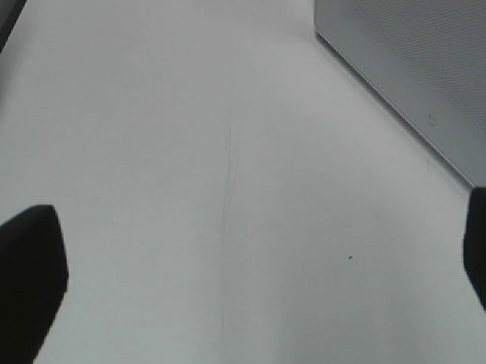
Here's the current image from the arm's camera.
### How far does the microwave at (454, 19) sit from the gripper fingertips?
A. 282 millimeters B. 561 millimeters C. 1118 millimeters D. 141 millimeters
A

